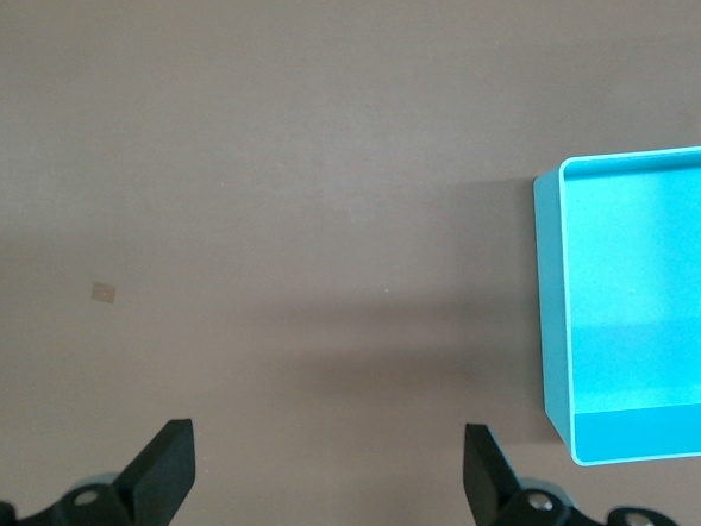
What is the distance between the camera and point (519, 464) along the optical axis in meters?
0.58

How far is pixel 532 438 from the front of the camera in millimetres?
575

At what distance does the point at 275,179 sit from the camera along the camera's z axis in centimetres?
56.1

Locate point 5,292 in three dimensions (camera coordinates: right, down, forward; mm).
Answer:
(-436, 37, 589)

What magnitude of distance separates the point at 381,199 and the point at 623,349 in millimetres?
354

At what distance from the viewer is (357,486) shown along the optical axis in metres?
0.59

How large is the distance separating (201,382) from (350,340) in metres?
0.20

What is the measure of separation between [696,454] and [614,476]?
13.7 centimetres

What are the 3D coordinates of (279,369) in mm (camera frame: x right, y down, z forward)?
(-90, 134, 582)

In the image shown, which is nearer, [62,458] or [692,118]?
[692,118]

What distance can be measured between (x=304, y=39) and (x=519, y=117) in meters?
0.27

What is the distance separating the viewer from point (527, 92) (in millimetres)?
539

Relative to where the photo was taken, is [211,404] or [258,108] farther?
[211,404]

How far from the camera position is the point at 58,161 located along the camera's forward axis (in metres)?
0.57

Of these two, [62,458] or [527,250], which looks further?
[62,458]

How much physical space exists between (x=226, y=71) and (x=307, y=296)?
0.29 m

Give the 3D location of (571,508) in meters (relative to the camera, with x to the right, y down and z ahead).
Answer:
(0.051, 0.057, 0.104)

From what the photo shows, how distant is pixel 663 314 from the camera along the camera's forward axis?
554mm

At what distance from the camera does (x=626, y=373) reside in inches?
22.12

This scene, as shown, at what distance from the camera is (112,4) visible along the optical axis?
55.1 centimetres

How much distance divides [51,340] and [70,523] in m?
0.59
